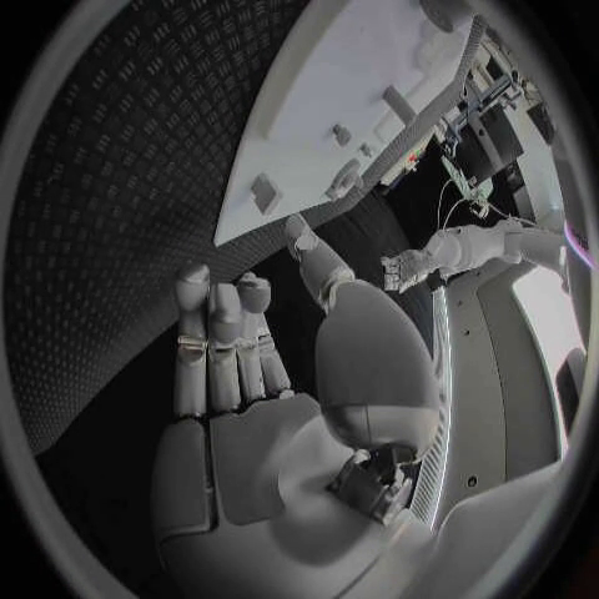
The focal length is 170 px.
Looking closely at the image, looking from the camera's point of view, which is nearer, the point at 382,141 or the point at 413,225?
the point at 382,141

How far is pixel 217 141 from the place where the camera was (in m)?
0.084

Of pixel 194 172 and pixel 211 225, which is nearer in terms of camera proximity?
pixel 194 172

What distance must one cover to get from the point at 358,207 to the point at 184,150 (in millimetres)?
1825

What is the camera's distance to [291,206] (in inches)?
9.58

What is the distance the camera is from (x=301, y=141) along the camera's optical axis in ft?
0.363

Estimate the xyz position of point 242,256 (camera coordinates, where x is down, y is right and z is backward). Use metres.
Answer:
(-0.057, -0.086, -0.266)

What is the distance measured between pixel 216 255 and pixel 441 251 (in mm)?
520

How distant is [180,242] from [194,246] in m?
0.021

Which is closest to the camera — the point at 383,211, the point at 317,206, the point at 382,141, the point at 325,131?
the point at 325,131

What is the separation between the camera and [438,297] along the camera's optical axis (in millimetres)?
2095

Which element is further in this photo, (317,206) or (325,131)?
(317,206)

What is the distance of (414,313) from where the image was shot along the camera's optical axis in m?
1.583

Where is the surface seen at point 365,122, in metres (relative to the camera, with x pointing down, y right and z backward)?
(-0.172, 0.085, -0.150)

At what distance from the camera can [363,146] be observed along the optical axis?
0.715ft

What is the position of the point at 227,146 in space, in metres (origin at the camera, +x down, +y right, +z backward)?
(-0.084, -0.046, -0.092)

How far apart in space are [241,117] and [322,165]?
0.146 m

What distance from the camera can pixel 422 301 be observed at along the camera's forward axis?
182.5cm

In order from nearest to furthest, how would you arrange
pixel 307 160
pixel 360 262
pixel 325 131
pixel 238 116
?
pixel 238 116 → pixel 325 131 → pixel 307 160 → pixel 360 262

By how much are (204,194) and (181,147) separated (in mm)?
43

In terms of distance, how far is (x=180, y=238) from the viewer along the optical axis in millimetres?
125

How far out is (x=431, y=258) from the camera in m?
0.366

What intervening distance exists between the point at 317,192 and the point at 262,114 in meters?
0.211
